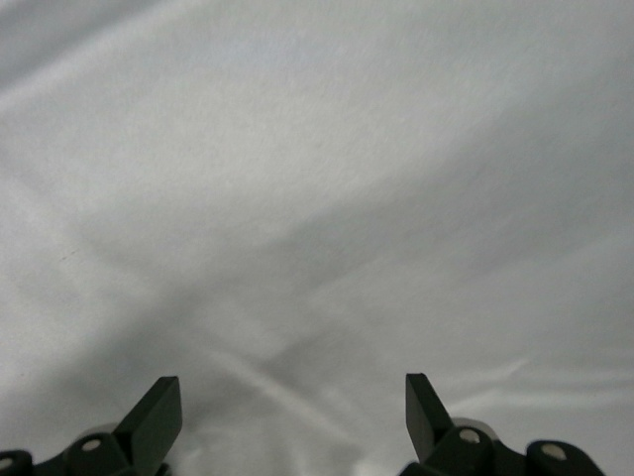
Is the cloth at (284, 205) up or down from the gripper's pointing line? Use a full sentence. For pointing at the cloth at (284, 205), the required vertical shift in the gripper frame is up.
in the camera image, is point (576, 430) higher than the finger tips No.
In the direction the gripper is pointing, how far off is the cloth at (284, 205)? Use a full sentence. Along where the gripper points, the separation between its tips and the cloth at (284, 205) is 6.5 centimeters.
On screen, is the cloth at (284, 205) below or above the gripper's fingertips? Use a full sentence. In the 2D image, the cloth at (284, 205) is above the gripper's fingertips.
